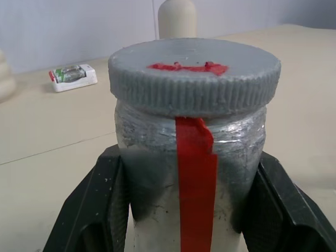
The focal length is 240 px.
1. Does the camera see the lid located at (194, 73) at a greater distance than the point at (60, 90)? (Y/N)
N.
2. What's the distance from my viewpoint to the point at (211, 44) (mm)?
~85 mm.
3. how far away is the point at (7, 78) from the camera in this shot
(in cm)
~36.4 cm.
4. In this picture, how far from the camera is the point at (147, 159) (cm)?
~6.3 cm.
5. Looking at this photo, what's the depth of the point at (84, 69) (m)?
~0.410 m.
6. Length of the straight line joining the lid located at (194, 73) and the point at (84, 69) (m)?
~0.391 m.
